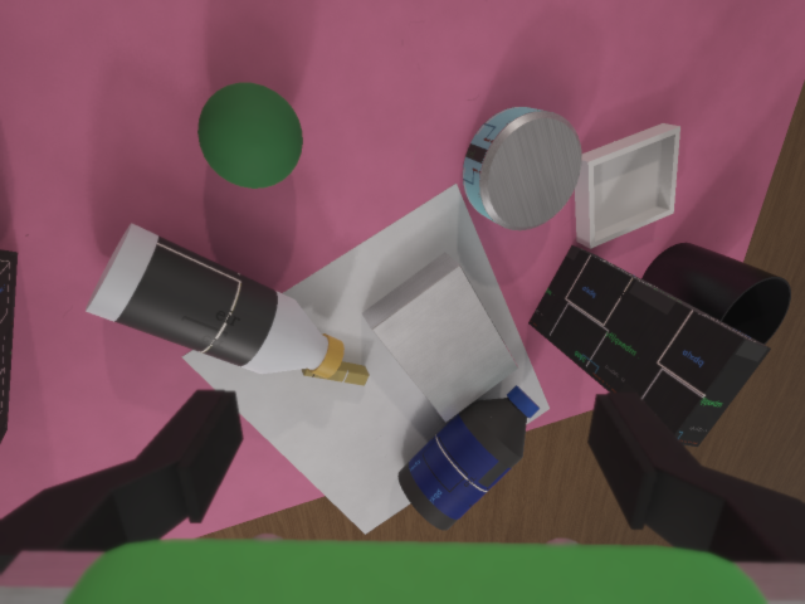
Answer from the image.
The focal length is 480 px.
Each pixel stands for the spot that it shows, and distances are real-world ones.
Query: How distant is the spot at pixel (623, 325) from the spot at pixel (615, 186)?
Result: Around 126 millimeters
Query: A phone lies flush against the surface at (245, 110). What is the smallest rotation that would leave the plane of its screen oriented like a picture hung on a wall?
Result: Around 52 deg
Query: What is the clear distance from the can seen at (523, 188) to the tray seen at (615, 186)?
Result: Around 17 millimeters
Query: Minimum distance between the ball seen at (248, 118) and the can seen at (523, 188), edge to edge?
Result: Around 123 millimeters
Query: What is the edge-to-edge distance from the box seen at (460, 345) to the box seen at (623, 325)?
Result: Around 34 millimeters
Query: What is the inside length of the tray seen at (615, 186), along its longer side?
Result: Around 80 millimeters
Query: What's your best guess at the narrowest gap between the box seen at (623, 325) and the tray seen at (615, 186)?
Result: Around 4 millimeters
